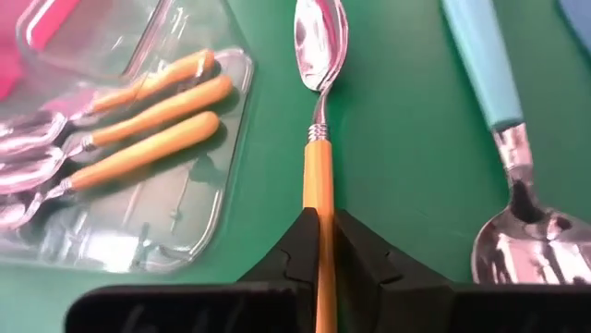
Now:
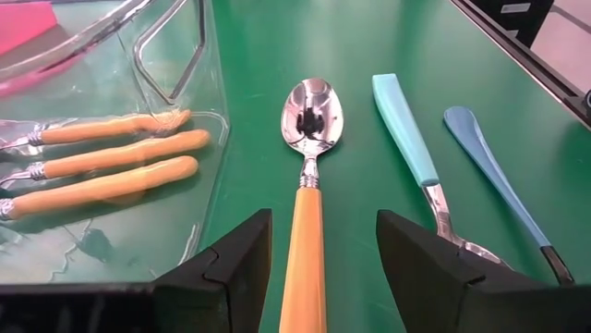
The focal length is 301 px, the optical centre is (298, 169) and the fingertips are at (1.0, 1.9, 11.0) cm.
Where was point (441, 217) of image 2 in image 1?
[518, 174]
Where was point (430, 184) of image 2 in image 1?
[506, 126]
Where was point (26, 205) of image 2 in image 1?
[80, 182]
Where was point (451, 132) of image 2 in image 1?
[567, 23]
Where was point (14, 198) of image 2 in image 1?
[72, 174]
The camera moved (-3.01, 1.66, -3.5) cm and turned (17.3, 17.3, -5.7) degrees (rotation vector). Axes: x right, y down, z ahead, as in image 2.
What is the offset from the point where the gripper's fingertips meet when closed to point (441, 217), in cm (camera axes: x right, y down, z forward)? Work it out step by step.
In image 1: (518, 174)
Lens distortion: small
Corrected for the turn = (518, 174) rotated by (-17.3, -17.3, 5.7) degrees = (403, 277)
Shift in y = 277 - 217 = 60 px
Pixels from centre = 277 - 169 = 108 px
Depth = (focal length * move down - pixels from centre * move ahead) / shift = (301 * 1.66 - 108 * (-3.5)) / 60 = (499.66 - (-378)) / 60 = 877.66 / 60 = 14.6 cm
Right of the camera = (x - centre x) * depth / focal length = (441 - 298) * 14.6 / 301 = 6.9 cm
Down from the camera = (y - centre y) * depth / focal length = (217 - 169) * 14.6 / 301 = 2.3 cm
From the fingertips = (right, down, depth) - fingertips = (6.9, 2.3, 14.6) - (1.0, 1.9, 11.0) = (5.9, 0.4, 3.6) cm
Between the fingers? no
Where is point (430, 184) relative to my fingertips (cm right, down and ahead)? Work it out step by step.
In image 1: (506, 126)
Lens distortion: small
Corrected for the turn = (506, 126) rotated by (-17.3, -17.3, 5.7) degrees = (392, 232)
Shift in y = 232 - 184 = 48 px
Pixels from centre = 232 - 169 = 63 px
Depth = (focal length * move down - pixels from centre * move ahead) / shift = (301 * 1.66 - 63 * (-3.5)) / 48 = (499.66 - (-220.5)) / 48 = 720.16 / 48 = 15.0 cm
Right of the camera = (x - centre x) * depth / focal length = (430 - 298) * 15.0 / 301 = 6.6 cm
Down from the camera = (y - centre y) * depth / focal length = (184 - 169) * 15.0 / 301 = 0.7 cm
From the fingertips = (right, down, depth) - fingertips = (6.6, 0.7, 15.0) - (1.0, 1.9, 11.0) = (5.6, -1.2, 4.0) cm
Between the fingers? no
